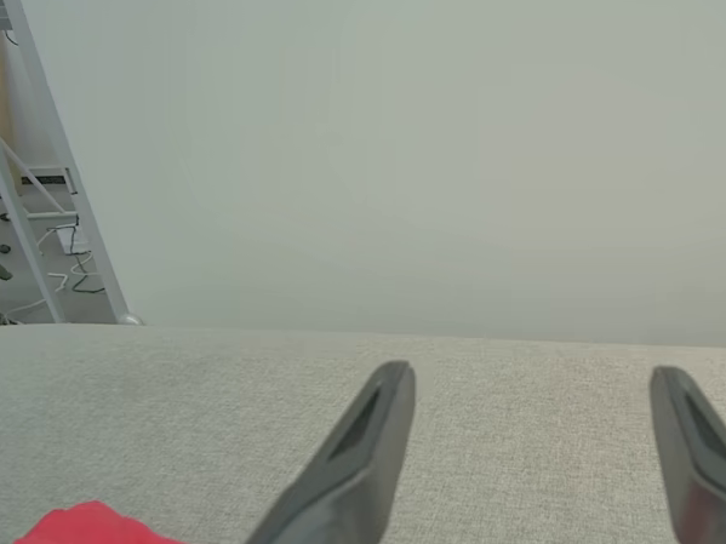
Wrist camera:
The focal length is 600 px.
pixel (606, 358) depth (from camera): 16.6 in
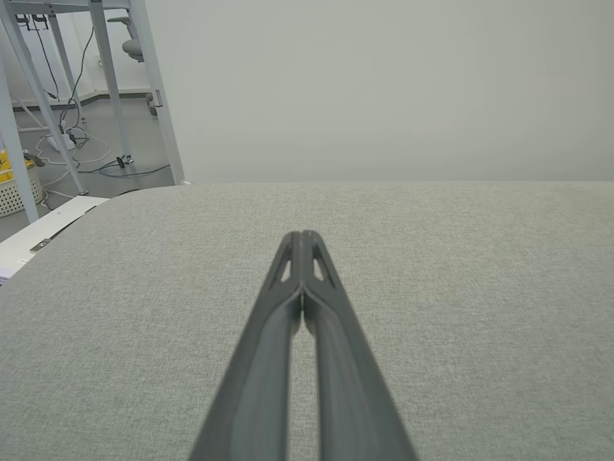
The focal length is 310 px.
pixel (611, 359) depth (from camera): 8.8 in
